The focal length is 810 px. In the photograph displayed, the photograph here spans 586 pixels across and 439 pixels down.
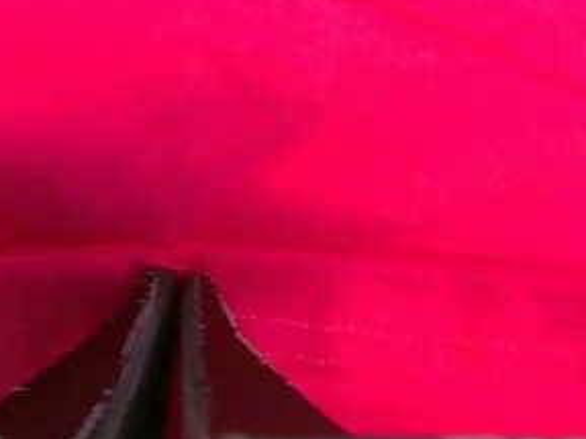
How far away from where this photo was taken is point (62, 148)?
0.143 meters

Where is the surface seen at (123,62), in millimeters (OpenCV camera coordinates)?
(-31, -29, 143)

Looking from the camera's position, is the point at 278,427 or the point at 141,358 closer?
the point at 278,427

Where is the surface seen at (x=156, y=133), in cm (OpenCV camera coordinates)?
(-2.6, -1.6, 14.8)

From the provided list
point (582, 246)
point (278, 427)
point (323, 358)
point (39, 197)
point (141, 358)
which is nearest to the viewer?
point (278, 427)

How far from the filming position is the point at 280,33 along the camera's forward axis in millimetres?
154

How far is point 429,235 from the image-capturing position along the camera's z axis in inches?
7.05

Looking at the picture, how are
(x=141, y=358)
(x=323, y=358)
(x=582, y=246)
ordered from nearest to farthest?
(x=141, y=358) → (x=323, y=358) → (x=582, y=246)

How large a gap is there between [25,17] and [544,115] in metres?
0.112

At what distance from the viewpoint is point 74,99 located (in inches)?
5.59

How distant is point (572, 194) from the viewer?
18.9 cm

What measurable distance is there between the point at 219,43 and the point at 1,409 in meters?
0.086

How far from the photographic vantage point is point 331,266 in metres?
0.168

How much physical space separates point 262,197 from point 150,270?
31 millimetres

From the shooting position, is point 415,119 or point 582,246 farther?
point 582,246

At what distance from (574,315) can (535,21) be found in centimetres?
6.8

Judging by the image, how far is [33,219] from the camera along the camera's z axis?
145 millimetres

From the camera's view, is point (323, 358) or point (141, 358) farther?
point (323, 358)

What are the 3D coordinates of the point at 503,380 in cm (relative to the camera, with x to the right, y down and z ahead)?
(4.7, 3.6, 18.7)

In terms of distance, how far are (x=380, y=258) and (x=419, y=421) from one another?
0.036m

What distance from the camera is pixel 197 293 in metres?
0.128

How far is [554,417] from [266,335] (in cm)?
7.6

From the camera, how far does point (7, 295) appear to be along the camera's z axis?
5.50 inches
